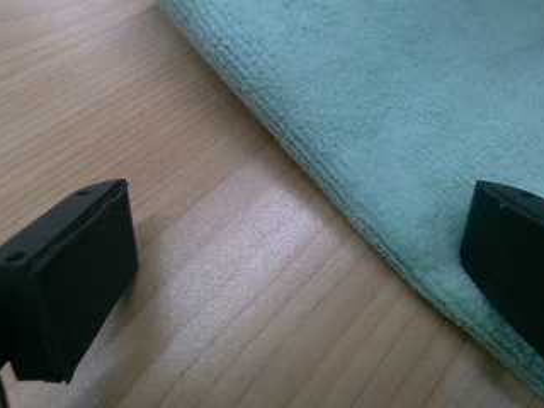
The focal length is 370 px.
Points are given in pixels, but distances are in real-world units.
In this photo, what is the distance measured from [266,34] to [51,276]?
0.083m

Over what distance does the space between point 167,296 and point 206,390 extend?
24mm

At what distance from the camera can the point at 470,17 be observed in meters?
0.126

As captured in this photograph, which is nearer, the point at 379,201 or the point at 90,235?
the point at 90,235

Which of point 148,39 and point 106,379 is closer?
point 106,379

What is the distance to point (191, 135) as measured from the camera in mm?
115

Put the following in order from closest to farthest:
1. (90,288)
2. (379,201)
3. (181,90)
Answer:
1. (90,288)
2. (379,201)
3. (181,90)

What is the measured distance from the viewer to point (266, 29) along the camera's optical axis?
0.107m

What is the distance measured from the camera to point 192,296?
9.5 centimetres

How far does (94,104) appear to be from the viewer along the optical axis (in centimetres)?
11.9

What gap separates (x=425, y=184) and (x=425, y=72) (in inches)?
1.54

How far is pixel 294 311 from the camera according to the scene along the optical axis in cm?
9.4

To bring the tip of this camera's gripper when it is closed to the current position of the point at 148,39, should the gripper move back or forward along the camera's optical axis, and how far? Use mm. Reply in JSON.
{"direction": "forward", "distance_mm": 24}

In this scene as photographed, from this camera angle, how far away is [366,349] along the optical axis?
0.090 m

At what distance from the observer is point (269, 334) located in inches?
3.60

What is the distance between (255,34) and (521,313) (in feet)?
0.310

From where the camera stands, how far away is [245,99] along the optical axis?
0.340 feet

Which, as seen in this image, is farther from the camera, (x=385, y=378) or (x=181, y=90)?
(x=181, y=90)

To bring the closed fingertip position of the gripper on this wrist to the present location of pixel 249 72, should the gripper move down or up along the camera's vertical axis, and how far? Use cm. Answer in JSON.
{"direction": "up", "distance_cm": 3.2}

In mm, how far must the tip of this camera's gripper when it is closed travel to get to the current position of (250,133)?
23

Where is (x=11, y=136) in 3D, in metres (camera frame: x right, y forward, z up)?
(-0.080, 0.113, 0.021)

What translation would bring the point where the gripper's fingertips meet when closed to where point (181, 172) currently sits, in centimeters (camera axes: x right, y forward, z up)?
(-3.3, 0.2, 0.5)

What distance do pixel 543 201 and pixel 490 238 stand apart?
0.042ft

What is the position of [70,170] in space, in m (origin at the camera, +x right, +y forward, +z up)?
(-0.060, 0.109, 0.010)

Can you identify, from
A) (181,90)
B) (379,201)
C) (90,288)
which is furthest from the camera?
(181,90)

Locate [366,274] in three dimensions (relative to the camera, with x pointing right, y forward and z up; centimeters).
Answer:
(2.5, 9.8, -1.9)

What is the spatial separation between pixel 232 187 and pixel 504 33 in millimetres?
107
